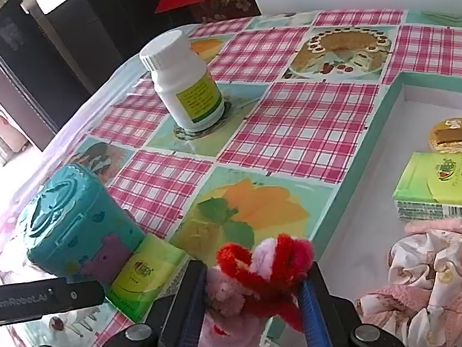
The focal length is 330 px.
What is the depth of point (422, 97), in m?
0.25
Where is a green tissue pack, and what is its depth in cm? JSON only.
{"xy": [144, 276], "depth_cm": 22.0}
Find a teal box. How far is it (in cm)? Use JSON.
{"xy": [74, 223], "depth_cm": 20.0}
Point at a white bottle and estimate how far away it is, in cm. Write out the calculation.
Position in the image: (186, 88)
Endpoints: (159, 97), (208, 68)
Apparent span = √((208 − 159)² + (97 − 68)²) = 57 px
True span ≈ 5.7 cm
Depth = focal length × true span ÷ apparent span = 330 × 5.7 ÷ 57 = 33.0 cm
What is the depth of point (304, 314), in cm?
10.4
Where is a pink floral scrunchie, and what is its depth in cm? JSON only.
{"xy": [433, 276], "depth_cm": 14.5}
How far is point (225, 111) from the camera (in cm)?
36.1
